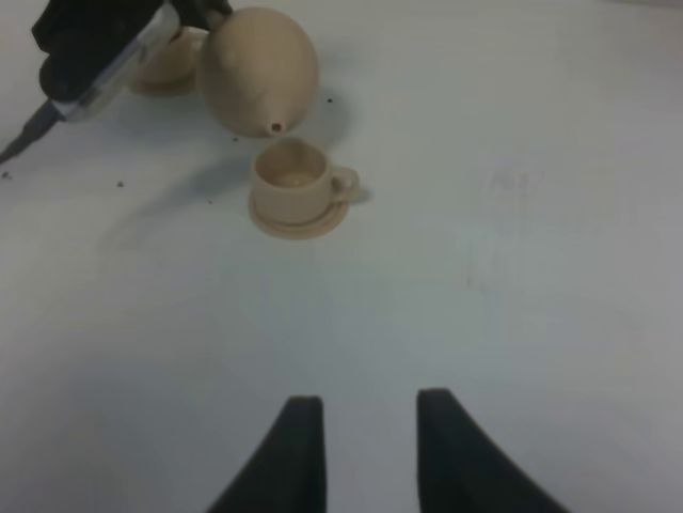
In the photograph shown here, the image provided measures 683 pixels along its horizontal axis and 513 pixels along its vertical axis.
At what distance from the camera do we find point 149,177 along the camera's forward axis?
1.639 ft

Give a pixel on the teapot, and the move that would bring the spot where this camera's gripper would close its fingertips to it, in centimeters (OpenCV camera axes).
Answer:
(261, 71), offset (-5.3, -15.0, 28.6)

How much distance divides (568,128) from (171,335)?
0.354 meters

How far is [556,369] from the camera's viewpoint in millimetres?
390

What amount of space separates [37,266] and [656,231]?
17.01 inches

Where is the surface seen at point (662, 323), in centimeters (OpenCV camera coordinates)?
(20.4, 4.0, 41.0)

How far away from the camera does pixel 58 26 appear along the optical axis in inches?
13.60

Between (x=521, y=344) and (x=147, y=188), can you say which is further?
(x=147, y=188)

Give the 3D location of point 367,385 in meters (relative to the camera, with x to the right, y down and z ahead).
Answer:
(0.017, 0.074, 0.384)

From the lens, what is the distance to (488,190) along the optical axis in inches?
19.18

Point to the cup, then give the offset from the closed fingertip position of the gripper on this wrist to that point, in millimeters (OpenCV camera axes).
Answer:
(292, 176), offset (-39, -92, 355)

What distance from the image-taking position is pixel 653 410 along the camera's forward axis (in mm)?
102

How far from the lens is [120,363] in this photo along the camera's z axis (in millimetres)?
396

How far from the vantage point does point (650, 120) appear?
53.6 centimetres

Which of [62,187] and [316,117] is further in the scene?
[316,117]

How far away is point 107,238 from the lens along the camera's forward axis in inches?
18.12

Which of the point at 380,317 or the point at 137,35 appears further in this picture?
the point at 380,317

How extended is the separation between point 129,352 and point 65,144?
215 mm

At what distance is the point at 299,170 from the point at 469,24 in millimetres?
277
